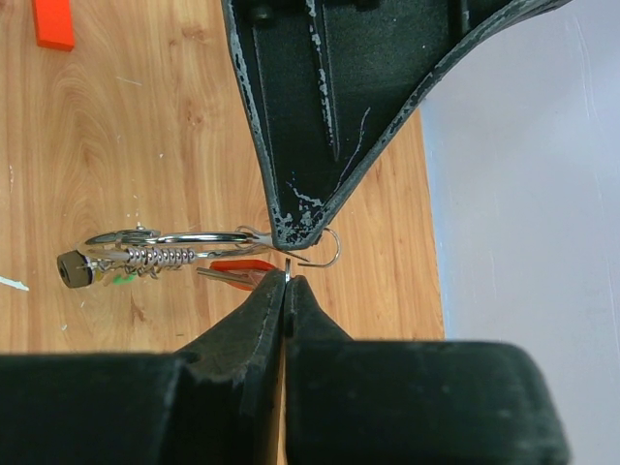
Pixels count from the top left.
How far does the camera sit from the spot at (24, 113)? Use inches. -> Depth: 12.3 inches.
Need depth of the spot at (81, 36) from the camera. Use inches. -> 13.6 inches, roughly.
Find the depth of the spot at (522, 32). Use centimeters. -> Close to 60.7 centimeters.
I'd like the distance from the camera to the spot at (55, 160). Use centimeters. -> Somewhere near 32.4 centimeters.
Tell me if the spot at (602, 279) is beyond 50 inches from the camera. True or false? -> false
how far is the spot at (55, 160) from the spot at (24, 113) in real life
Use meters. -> Approximately 0.040 meters.
